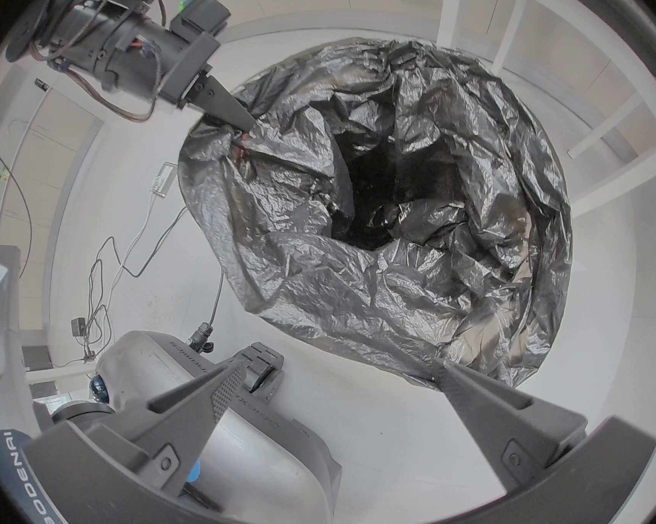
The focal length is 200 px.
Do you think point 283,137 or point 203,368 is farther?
point 203,368

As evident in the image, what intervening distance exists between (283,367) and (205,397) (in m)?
0.35

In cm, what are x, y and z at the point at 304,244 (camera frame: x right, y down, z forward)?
(-1.8, -1.3, 14.9)

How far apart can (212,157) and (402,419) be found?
492 millimetres

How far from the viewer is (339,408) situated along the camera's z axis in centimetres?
33.3

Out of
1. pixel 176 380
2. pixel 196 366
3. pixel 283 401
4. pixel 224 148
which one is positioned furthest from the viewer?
pixel 283 401

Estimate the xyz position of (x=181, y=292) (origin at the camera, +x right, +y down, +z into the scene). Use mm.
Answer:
(-384, 77, 446)

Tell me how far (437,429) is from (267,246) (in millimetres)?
466

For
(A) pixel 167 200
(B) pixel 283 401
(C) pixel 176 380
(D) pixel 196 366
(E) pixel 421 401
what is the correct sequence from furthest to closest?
(A) pixel 167 200, (B) pixel 283 401, (E) pixel 421 401, (D) pixel 196 366, (C) pixel 176 380

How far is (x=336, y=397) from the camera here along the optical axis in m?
0.34

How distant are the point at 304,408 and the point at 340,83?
1.643 ft

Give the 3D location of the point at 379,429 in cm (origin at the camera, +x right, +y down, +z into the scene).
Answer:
(9.9, 33.4, 31.2)

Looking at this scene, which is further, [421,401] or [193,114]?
[193,114]

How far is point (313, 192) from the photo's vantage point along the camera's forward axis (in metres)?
0.15

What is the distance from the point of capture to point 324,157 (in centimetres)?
14.0

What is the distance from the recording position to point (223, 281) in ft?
1.39

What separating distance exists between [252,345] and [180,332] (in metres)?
0.29

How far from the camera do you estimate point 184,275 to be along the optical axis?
0.45 m

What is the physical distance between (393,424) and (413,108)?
1.608 ft

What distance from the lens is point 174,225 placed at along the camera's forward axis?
484 mm

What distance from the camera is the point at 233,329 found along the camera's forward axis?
15.76 inches

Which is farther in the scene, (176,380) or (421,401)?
(421,401)

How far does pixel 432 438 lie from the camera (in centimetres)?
28.6
